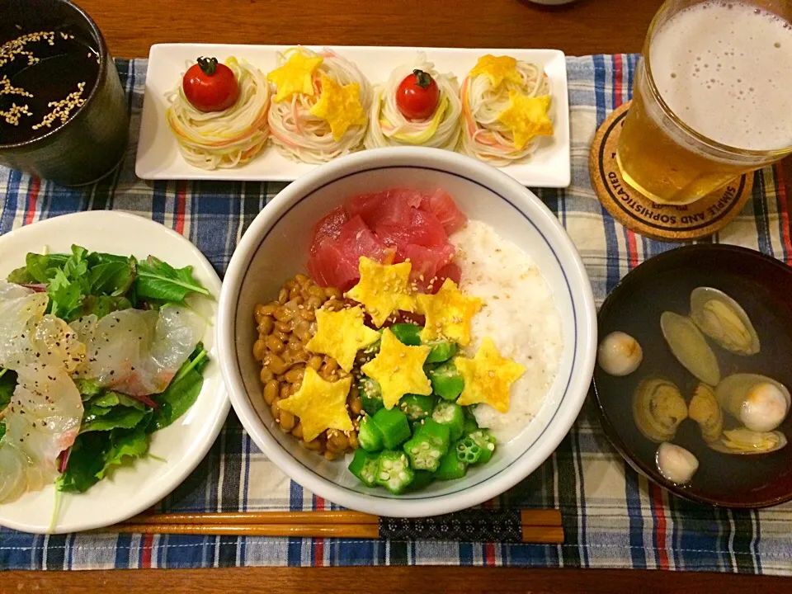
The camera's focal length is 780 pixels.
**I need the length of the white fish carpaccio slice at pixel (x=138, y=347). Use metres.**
around 0.065 metres

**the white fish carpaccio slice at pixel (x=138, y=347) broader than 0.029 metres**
yes

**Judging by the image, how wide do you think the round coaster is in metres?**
around 0.085 metres

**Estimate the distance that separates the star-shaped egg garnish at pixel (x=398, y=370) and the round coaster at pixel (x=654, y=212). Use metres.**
around 0.187 metres

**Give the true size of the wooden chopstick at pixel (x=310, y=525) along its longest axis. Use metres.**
around 0.227 metres

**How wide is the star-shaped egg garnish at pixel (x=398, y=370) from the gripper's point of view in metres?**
around 0.030 metres

